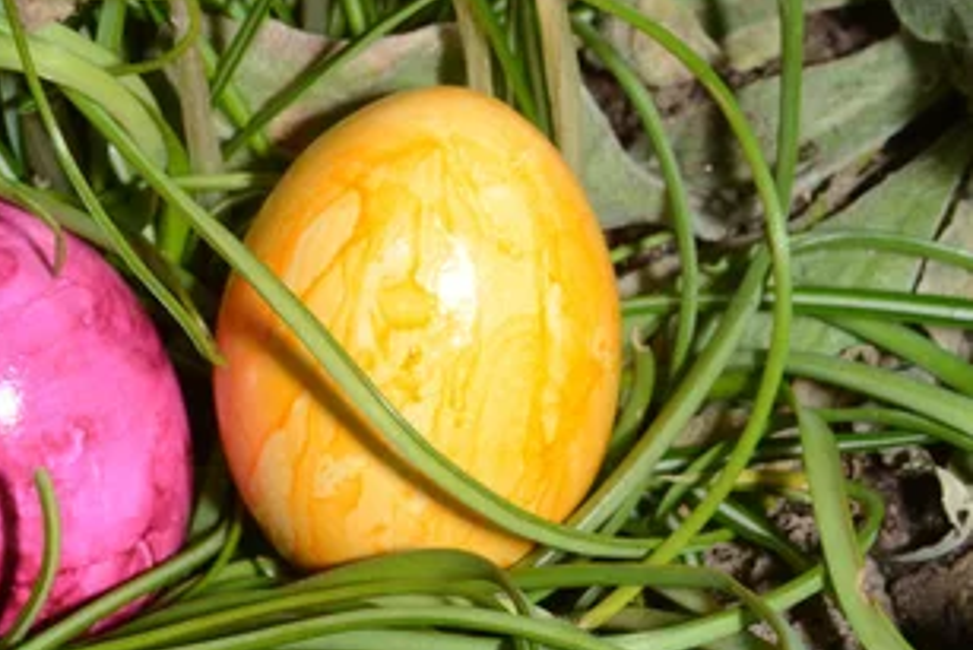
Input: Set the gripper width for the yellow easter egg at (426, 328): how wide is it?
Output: Around 44 millimeters
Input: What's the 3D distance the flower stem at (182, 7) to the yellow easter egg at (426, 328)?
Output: Around 50 millimeters
